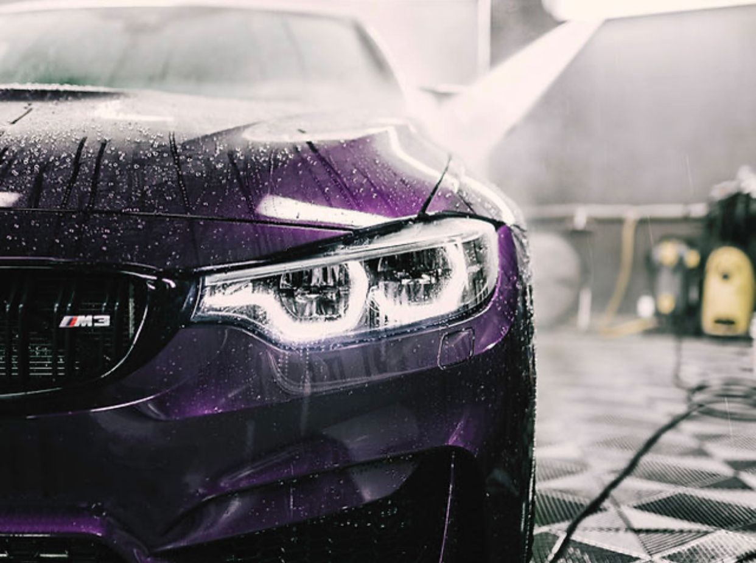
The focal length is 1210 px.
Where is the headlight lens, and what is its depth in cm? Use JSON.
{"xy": [361, 284], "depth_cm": 185.2}
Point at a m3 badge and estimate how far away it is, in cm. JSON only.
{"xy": [84, 321], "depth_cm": 176.7}
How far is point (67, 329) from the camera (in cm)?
176.2
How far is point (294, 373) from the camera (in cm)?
176.8
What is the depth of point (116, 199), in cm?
185.2
